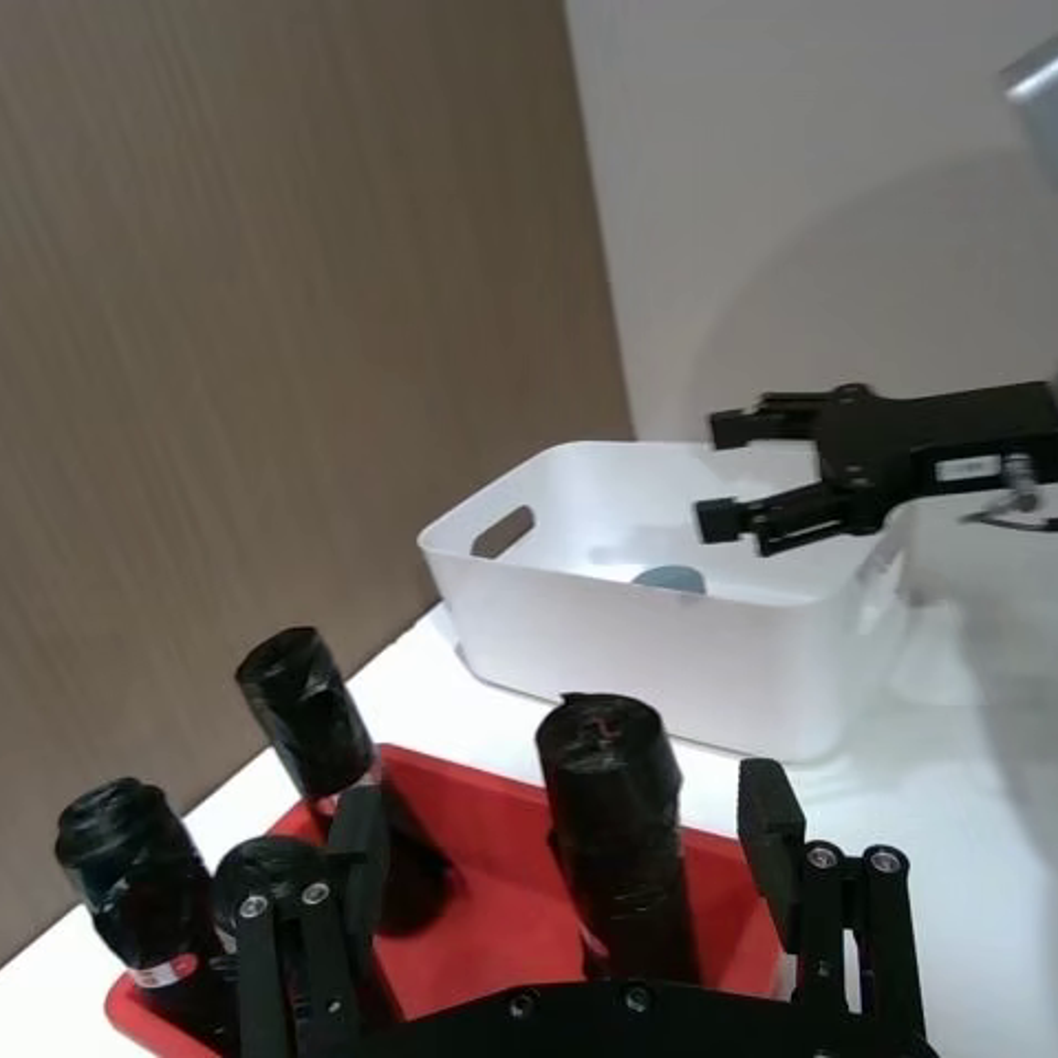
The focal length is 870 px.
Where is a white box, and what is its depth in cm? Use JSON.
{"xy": [759, 662], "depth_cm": 46.9}
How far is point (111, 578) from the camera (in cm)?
51.3
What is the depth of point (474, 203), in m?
0.76
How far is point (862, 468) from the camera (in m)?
0.35
